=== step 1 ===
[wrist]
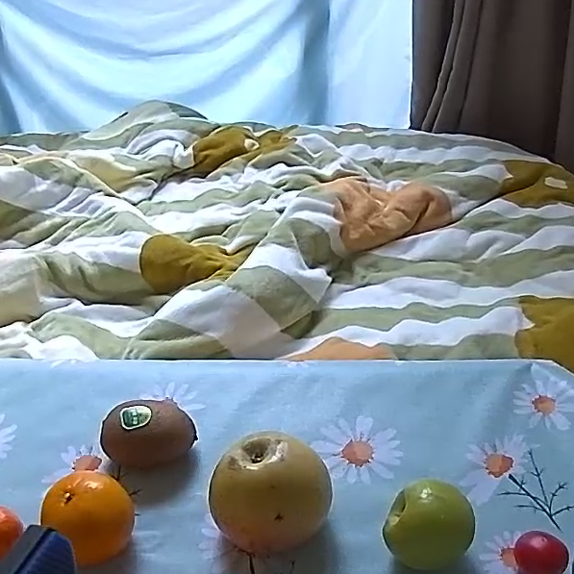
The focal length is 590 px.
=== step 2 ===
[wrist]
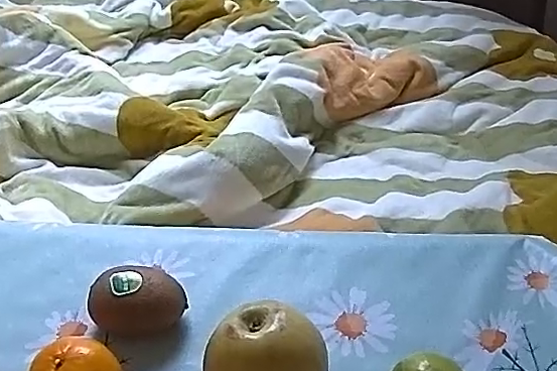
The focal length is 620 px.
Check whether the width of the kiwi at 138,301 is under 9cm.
Yep

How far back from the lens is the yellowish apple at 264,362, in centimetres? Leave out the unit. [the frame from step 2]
32.7

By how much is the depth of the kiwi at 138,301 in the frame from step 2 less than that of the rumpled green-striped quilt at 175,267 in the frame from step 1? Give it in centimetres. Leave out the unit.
44.6

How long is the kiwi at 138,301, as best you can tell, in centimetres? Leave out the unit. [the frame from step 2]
6.8

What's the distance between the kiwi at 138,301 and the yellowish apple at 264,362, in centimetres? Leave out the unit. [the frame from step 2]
10.6

